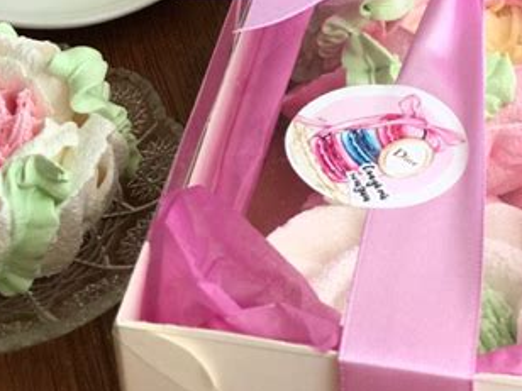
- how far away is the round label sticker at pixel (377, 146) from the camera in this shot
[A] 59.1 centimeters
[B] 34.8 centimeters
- [A]
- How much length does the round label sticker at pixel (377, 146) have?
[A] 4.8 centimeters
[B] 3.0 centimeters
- [A]
